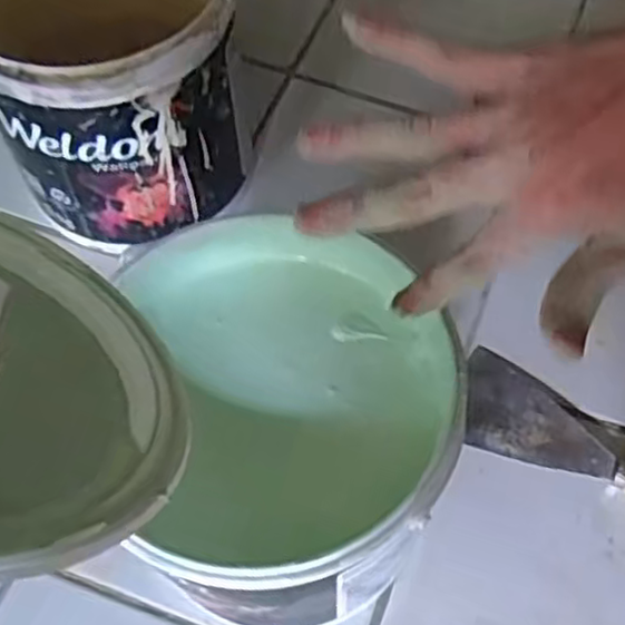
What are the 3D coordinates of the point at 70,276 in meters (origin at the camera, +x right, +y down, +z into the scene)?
(-0.097, -0.014, 0.331)

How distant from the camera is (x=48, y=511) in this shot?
9.02 inches

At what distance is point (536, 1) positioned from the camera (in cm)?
76.2

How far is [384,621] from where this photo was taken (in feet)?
1.573

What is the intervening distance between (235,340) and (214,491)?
0.248 ft

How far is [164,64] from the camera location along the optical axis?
460mm

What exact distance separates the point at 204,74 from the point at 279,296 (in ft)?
0.537

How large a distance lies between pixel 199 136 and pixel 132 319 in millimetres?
238

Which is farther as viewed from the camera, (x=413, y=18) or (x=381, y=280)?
(x=413, y=18)

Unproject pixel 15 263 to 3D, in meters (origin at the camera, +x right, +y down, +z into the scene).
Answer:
(-0.117, -0.019, 0.324)

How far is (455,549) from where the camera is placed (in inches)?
19.66

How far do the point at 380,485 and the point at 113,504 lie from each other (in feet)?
0.576

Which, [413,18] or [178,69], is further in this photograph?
[413,18]

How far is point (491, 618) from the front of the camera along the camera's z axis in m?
0.481

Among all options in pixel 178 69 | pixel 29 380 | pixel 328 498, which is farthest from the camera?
pixel 178 69

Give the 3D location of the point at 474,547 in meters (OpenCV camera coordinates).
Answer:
(0.101, 0.147, 0.500)

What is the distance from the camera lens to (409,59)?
32.5 centimetres

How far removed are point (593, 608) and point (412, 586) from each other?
11.1cm

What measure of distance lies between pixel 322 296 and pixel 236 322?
4.7cm

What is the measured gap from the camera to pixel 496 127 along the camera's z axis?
310 mm

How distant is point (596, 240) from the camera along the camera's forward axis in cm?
30.5

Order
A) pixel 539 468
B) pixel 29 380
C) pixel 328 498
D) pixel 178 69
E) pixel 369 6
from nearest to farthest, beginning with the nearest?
pixel 29 380 → pixel 328 498 → pixel 178 69 → pixel 539 468 → pixel 369 6

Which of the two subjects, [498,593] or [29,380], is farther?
[498,593]
